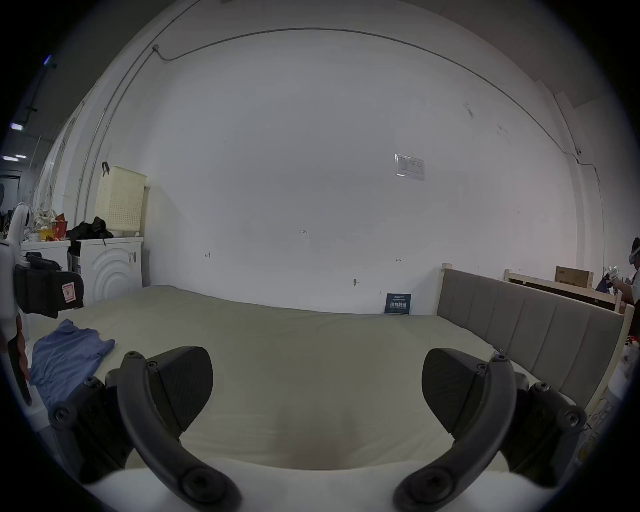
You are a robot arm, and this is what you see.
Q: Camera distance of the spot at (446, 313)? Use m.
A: 0.938m
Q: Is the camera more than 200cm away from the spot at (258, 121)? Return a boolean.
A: false
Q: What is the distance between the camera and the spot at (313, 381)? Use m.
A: 0.471m
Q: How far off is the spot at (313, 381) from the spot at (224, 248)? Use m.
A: 0.969m
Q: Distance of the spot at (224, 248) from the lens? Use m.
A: 1.118m
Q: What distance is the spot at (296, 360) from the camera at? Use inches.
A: 22.4in
